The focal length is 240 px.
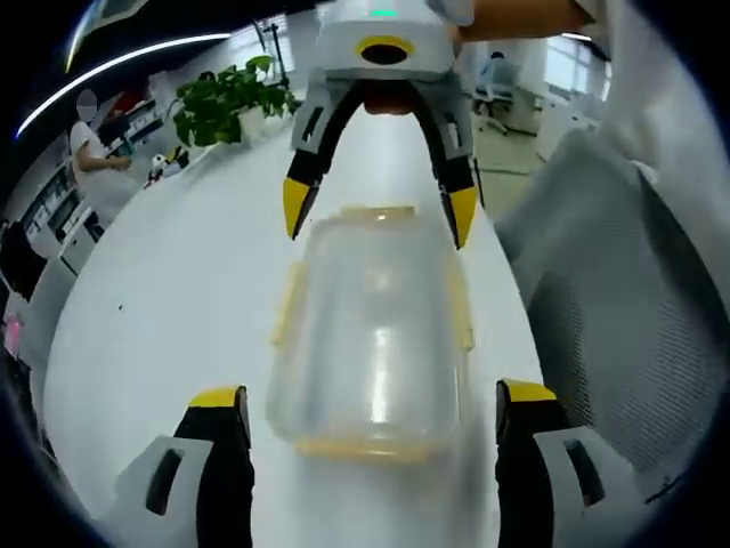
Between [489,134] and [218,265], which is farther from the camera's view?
[489,134]

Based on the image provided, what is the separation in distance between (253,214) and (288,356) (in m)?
0.247

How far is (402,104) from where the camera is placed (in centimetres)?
13.9

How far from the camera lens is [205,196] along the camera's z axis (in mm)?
414

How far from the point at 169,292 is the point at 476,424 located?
0.398m

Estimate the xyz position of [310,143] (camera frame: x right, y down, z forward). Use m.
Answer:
(-0.041, -0.089, 0.143)

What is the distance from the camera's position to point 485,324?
0.205 m

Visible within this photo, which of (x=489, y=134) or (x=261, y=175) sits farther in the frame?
(x=489, y=134)

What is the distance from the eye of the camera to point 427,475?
130 mm

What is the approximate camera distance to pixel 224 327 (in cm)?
22.1

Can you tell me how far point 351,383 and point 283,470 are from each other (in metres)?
0.098

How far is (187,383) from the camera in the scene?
0.180m

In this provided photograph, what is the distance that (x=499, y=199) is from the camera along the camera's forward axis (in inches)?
63.73

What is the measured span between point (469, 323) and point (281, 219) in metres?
0.277

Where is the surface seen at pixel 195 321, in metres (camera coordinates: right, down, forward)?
(-0.206, 0.055, 0.227)

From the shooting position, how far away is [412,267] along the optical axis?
25.2cm

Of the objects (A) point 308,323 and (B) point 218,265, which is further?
(B) point 218,265

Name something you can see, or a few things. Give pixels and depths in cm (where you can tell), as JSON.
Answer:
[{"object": "grey mesh chair", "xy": [616, 308]}, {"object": "clear plastic food container", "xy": [371, 331]}, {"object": "potted plant", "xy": [222, 105], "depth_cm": 42.3}, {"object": "yellow latches", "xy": [288, 306], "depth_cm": 23.3}, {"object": "white desk", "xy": [171, 297], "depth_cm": 25.2}]
